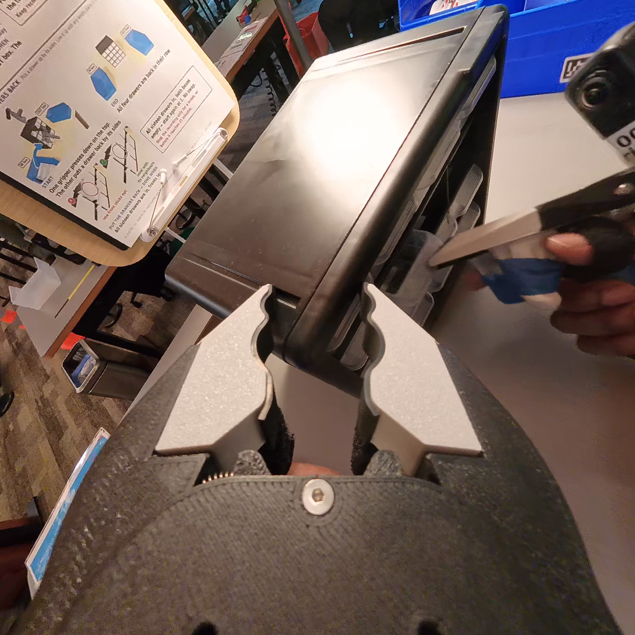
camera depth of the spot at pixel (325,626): 37 millimetres.
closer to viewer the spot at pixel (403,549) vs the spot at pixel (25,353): The spot at pixel (403,549).
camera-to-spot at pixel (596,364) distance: 242 millimetres.
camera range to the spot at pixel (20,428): 2367 millimetres.
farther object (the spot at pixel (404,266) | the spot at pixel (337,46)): The spot at pixel (337,46).
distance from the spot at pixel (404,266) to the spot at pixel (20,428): 3606 millimetres.
